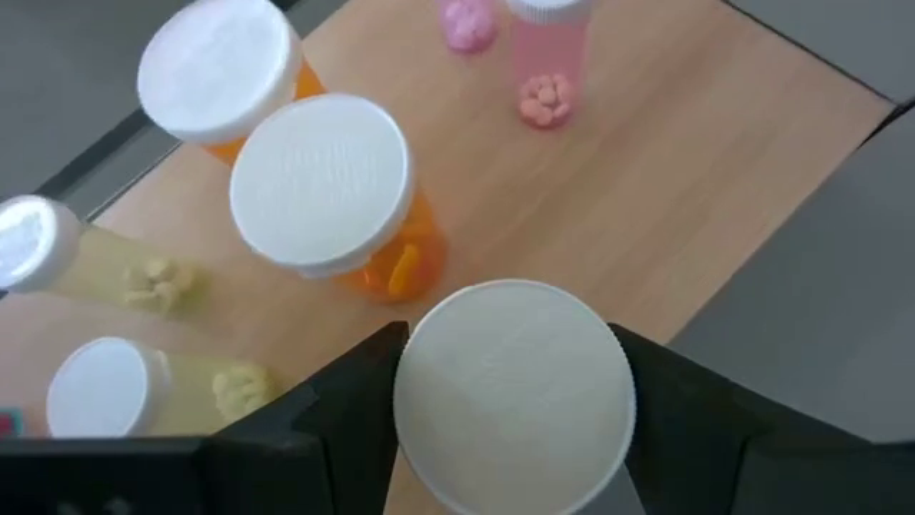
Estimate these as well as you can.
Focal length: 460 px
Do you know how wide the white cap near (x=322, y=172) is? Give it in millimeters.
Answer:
44
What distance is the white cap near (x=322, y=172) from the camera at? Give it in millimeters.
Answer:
111
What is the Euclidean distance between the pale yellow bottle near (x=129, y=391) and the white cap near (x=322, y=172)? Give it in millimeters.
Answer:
69
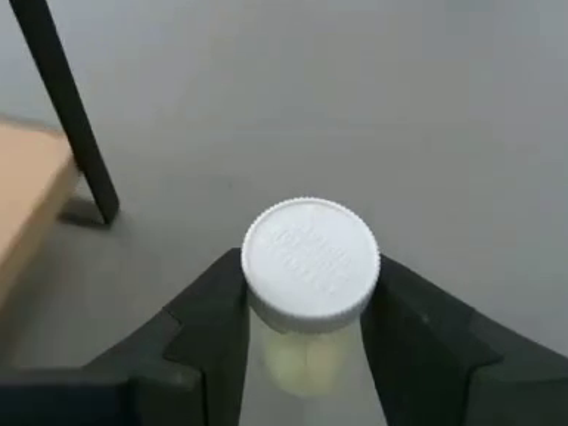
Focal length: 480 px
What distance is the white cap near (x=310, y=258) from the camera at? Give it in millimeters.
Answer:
94
